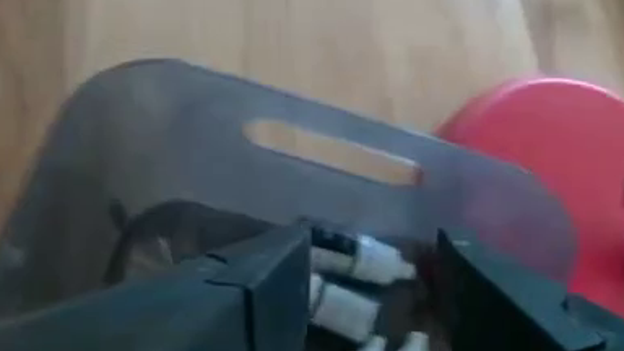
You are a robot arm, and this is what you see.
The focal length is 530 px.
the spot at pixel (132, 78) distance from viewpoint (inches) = 5.3
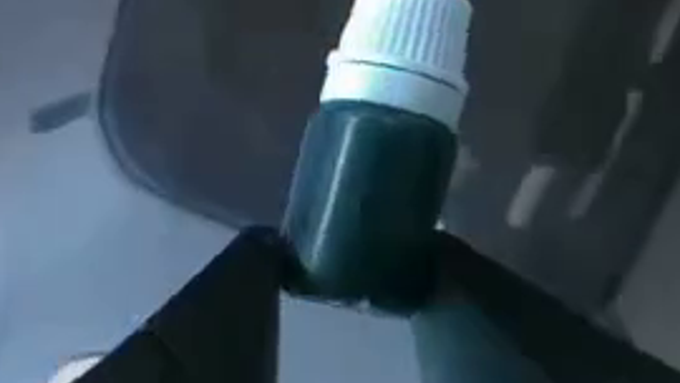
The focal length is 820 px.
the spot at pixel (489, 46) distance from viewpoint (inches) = 6.4
